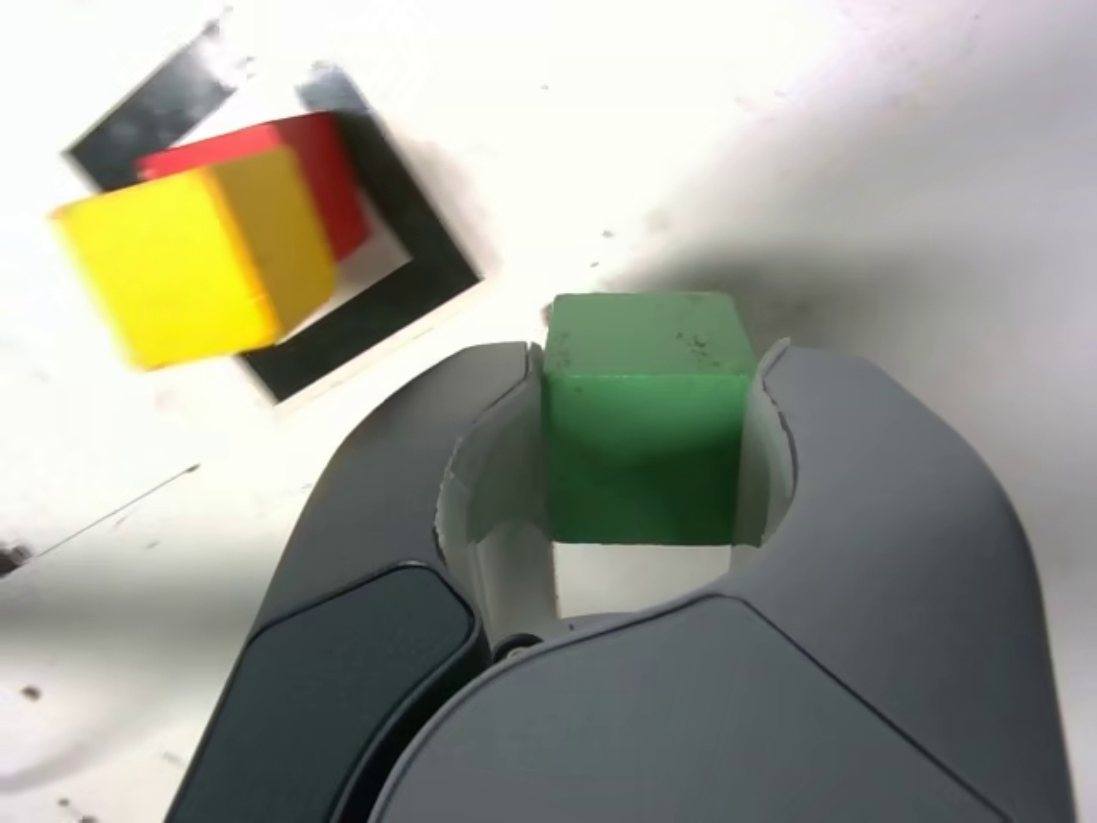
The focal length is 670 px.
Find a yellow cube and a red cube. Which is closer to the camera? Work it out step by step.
Yellow cube: at (203, 261), depth: about 14.5 cm
Red cube: at (311, 136), depth: about 18.9 cm
Comparison: 14.5 < 18.9
Answer: yellow cube
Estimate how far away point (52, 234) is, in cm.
23.2
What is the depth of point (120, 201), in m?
0.141
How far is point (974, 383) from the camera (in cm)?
22.6
